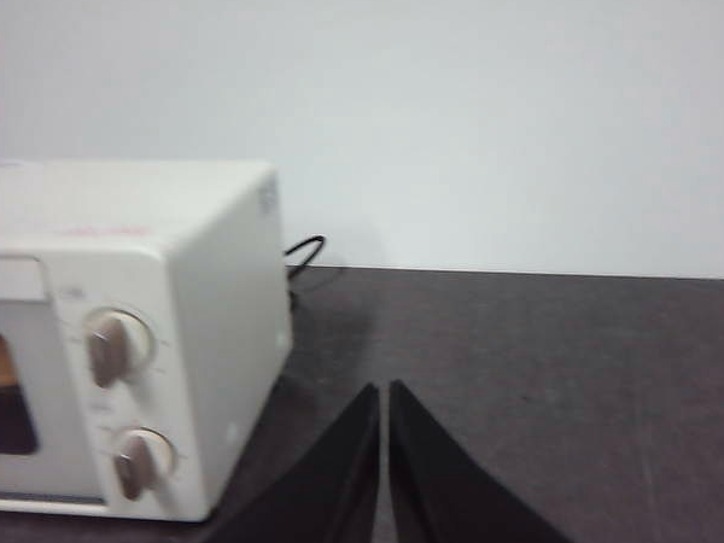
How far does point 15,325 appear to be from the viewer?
0.960 ft

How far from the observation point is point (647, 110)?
2.071ft

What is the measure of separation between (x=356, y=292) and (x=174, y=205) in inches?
14.75

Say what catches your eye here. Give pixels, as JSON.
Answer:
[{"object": "black cable", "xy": [316, 241]}]

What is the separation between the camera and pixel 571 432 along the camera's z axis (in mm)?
436

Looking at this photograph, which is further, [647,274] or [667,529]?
[647,274]

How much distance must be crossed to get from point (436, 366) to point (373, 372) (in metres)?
0.062

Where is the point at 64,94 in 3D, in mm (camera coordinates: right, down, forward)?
(-385, -229, 721)

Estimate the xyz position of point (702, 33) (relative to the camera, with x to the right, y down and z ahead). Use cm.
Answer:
(38.0, -26.6, 59.3)

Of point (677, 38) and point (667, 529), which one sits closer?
point (667, 529)

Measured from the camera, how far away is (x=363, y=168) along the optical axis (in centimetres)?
70.3

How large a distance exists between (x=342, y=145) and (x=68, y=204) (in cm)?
40.8

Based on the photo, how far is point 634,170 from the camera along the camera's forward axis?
659 mm

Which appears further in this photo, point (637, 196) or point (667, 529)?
point (637, 196)

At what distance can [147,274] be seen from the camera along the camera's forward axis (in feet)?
0.889

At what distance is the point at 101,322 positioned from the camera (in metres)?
0.280

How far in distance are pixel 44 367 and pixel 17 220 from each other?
3.26 inches

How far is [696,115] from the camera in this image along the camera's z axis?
0.625m
